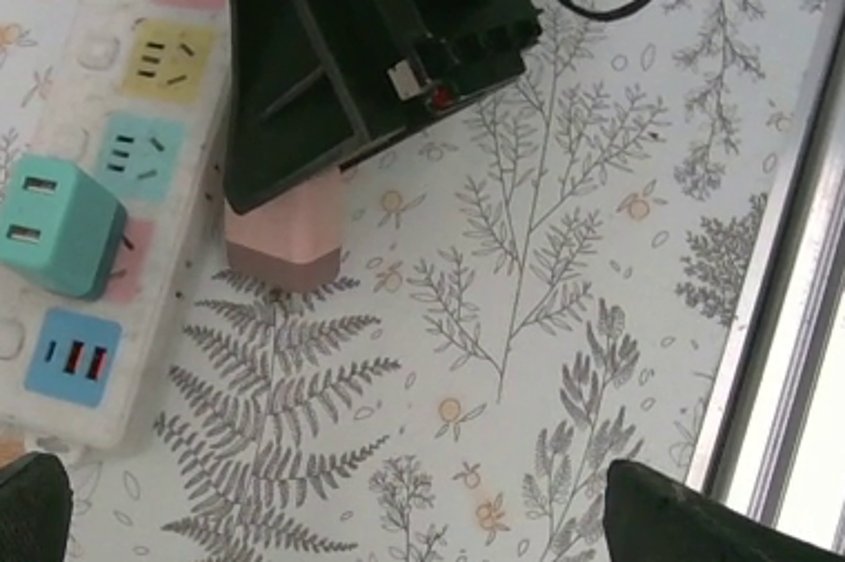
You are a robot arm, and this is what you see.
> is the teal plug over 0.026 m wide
Yes.
